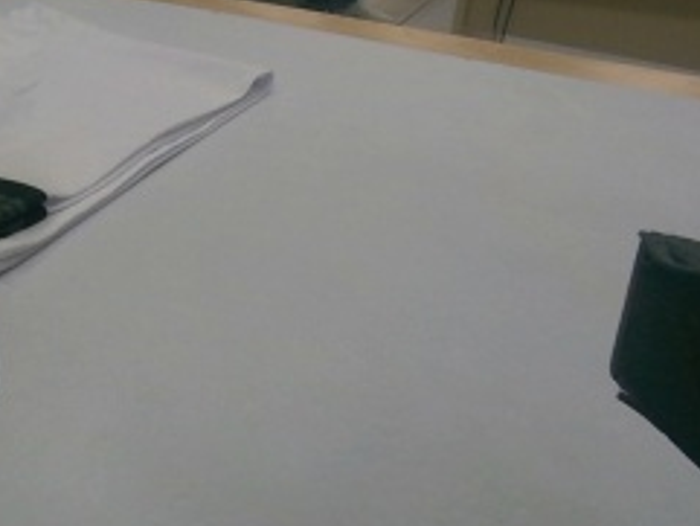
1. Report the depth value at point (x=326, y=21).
55.7 cm
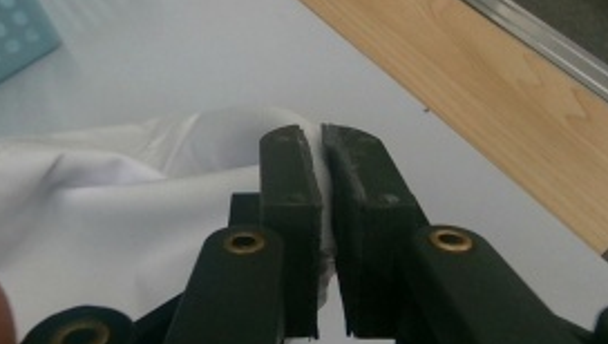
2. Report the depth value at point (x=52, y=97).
32.3 cm
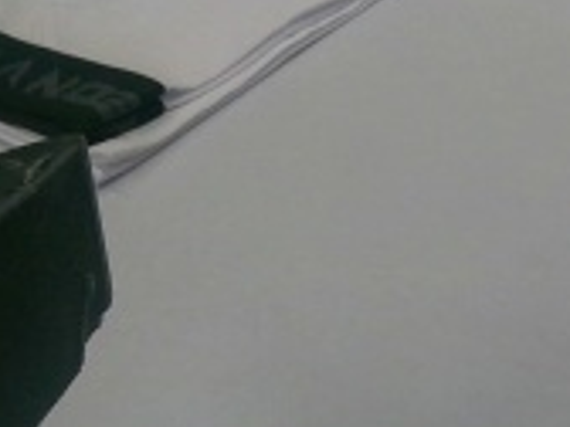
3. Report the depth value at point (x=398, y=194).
24.2 cm
